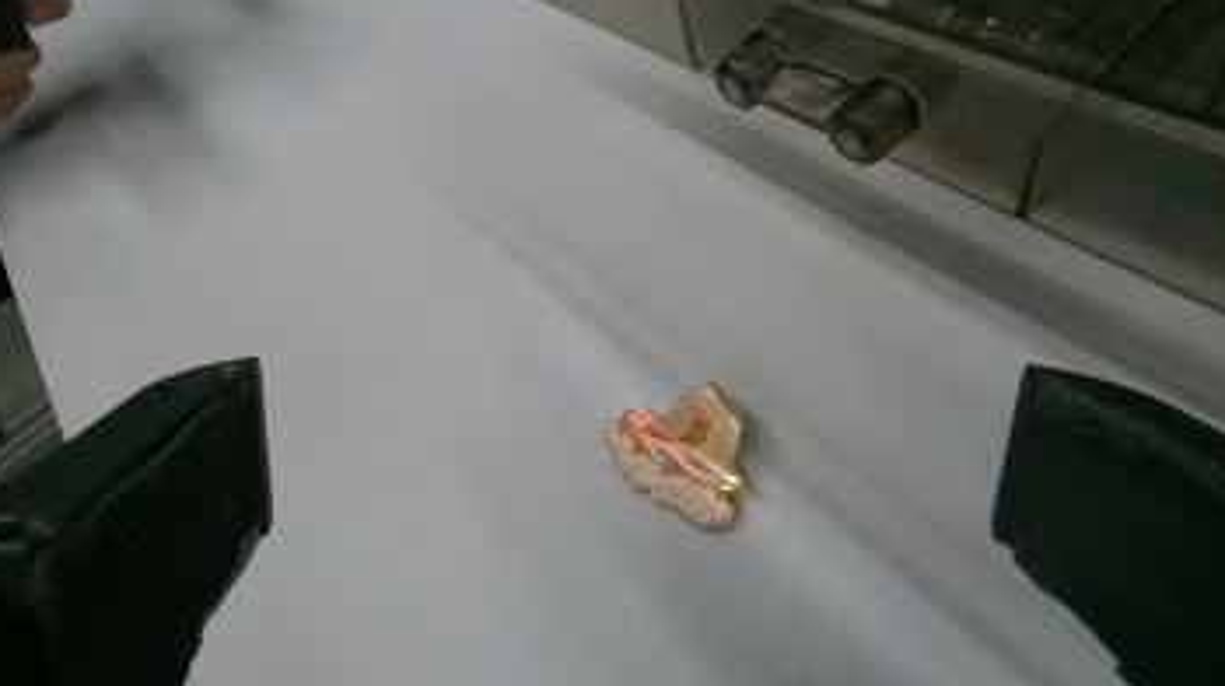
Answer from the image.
<question>i need the depth for the pin</question>
<answer>18.4 cm</answer>
<question>How wide is the pin, for grasping purposes?</question>
<answer>2.7 cm</answer>
